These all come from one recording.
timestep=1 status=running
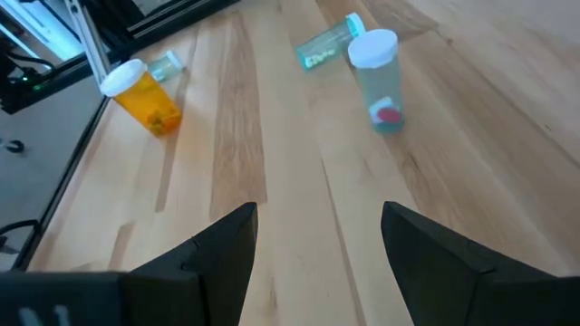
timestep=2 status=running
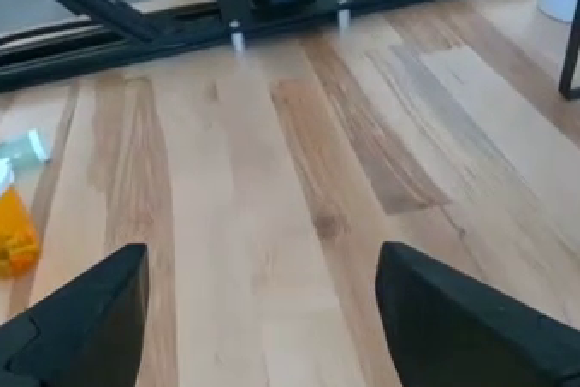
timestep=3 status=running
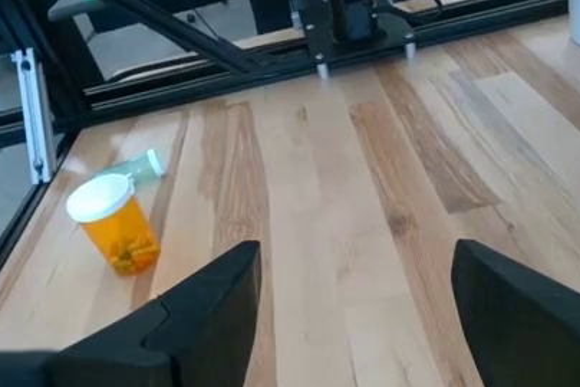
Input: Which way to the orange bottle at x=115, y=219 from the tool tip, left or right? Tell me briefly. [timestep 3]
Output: Easy: left.
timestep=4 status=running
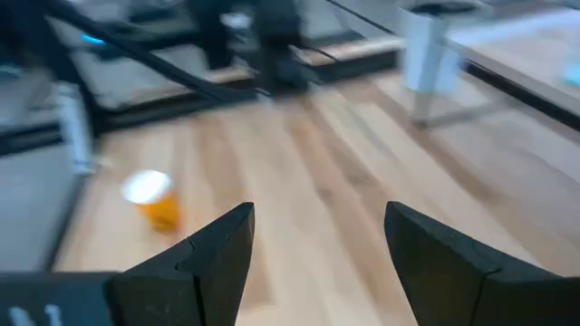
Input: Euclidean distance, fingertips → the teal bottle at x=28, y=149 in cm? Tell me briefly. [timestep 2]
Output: I'd put it at 37.4 centimeters.
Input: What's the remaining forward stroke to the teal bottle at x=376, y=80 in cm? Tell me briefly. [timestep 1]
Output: Looks like 7.8 centimeters.
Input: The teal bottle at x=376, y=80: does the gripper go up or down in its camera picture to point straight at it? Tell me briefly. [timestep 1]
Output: Up, in the image.
